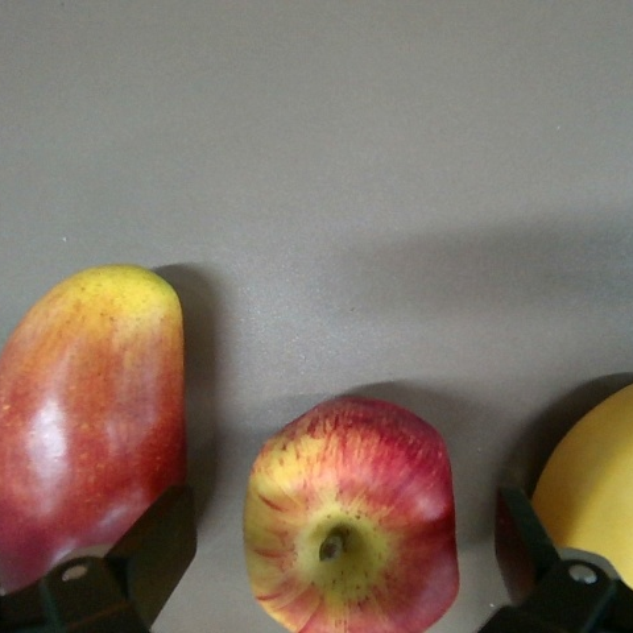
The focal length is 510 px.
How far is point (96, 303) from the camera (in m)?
0.164
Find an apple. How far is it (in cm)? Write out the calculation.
Position in the image: (350, 516)
Endpoints: (244, 514), (454, 514)
Span in pixels = 454 - 244 = 210 px
Physical span ~ 5.9 cm
Depth = focal length * physical span / span in pixels = 510 * 5.9 / 210 = 14.3 cm
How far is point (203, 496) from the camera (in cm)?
20.9
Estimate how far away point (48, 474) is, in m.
0.155
